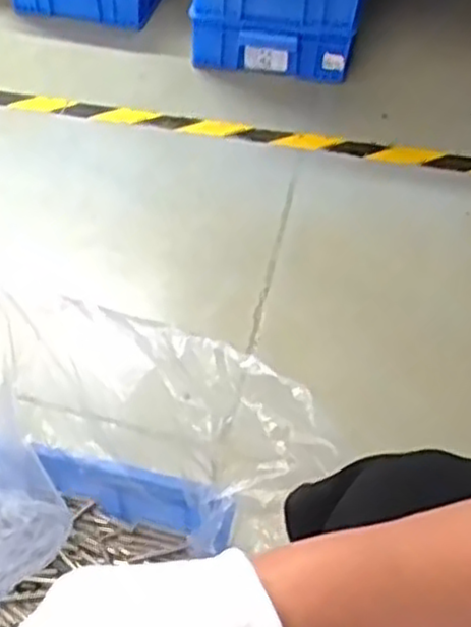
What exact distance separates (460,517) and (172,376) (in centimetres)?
40.6

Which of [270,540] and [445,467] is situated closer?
[445,467]

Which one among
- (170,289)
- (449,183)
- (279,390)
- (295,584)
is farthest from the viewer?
(449,183)

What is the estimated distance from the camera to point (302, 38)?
1.329 m

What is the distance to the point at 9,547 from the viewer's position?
0.695m

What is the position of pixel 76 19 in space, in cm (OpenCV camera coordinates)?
(-32.1, -59.2, 148.9)

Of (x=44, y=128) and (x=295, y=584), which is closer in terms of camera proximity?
(x=295, y=584)

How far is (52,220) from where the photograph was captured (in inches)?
46.09

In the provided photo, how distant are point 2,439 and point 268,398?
0.260m

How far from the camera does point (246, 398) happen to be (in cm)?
74.3

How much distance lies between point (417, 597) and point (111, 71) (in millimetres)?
1302

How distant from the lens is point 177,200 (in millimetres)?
1199

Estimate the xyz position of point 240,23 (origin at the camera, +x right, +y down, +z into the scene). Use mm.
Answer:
(6, -503, 1318)

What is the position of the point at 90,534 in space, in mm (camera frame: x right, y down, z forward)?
(-164, 249, 831)

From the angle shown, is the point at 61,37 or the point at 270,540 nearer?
the point at 270,540

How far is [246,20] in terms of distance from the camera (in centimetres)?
131.4

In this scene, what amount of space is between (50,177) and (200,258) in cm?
29.2

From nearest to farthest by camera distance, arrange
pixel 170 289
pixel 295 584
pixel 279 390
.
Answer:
pixel 295 584 < pixel 279 390 < pixel 170 289

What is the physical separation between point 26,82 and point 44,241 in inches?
19.10

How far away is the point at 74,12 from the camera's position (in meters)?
1.478

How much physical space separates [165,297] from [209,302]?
0.232ft

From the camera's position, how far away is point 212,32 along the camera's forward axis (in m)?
1.334

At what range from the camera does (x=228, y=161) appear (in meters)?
1.238
